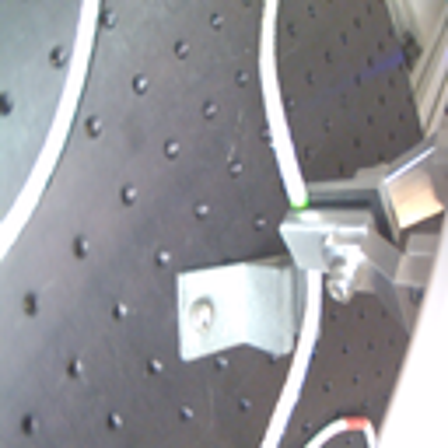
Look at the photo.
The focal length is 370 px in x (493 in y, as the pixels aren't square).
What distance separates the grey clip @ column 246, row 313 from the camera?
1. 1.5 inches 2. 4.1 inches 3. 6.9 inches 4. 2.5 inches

3. 6.9 inches

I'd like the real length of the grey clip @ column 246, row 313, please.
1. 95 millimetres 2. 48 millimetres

2. 48 millimetres

